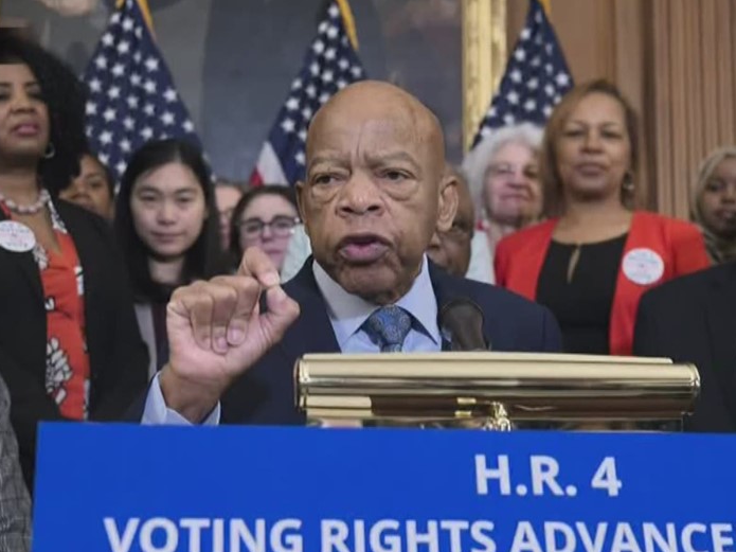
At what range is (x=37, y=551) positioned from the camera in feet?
4.50

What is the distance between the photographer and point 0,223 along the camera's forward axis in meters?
4.06

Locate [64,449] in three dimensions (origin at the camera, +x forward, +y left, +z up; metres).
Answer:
(1.40, 0.29, -0.16)

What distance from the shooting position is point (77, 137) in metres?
4.47

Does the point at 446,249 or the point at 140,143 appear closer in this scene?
the point at 446,249

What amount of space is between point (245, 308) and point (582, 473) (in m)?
0.64

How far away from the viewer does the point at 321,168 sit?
2.53 m

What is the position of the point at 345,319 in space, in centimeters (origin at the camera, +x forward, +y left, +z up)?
(255, 4, -7)

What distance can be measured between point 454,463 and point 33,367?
265 centimetres

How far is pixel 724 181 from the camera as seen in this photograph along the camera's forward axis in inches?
213

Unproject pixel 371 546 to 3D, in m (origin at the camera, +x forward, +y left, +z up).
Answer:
(1.41, 0.00, -0.26)

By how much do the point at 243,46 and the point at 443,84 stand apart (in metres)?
1.02

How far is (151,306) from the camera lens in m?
4.75

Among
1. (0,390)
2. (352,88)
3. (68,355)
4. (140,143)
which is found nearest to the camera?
(352,88)

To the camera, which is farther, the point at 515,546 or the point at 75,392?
the point at 75,392

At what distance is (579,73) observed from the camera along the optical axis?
7.49 metres

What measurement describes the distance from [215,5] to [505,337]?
5182mm

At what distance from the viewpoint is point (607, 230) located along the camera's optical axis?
4641mm

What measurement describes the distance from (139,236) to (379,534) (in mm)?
3530

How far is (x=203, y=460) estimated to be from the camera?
143 centimetres

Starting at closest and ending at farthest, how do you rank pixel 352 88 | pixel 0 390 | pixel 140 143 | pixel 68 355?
pixel 352 88, pixel 0 390, pixel 68 355, pixel 140 143

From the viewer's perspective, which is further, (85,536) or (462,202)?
(462,202)

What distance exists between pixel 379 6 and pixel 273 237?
8.63 ft
